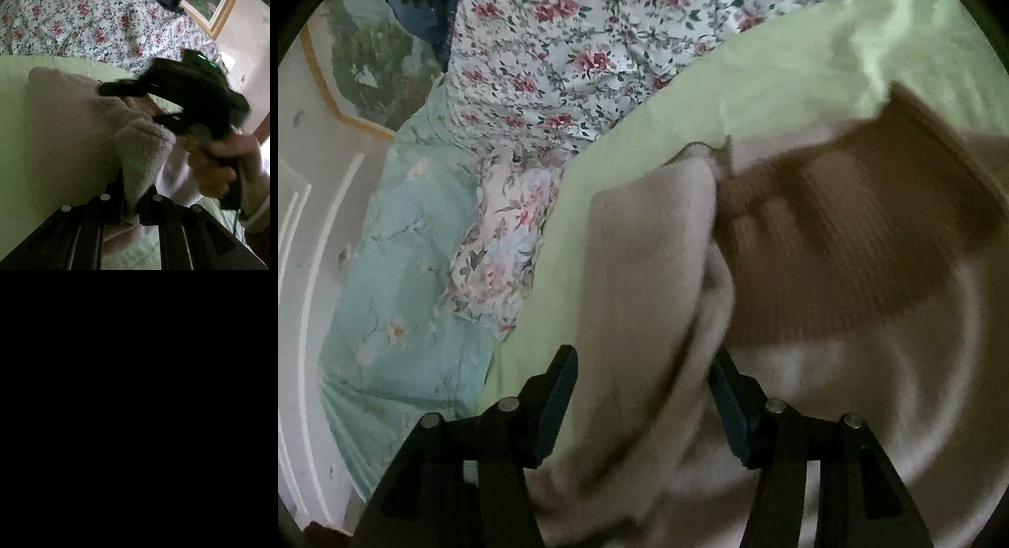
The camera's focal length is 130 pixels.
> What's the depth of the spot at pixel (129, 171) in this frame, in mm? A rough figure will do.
89 mm
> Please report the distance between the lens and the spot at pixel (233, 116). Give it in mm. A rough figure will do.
86 mm
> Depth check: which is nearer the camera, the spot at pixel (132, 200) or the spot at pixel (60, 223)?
The spot at pixel (60, 223)
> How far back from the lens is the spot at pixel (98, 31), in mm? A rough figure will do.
323 mm
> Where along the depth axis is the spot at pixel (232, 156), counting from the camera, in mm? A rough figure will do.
92 mm
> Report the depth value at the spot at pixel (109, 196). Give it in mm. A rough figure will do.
77 mm
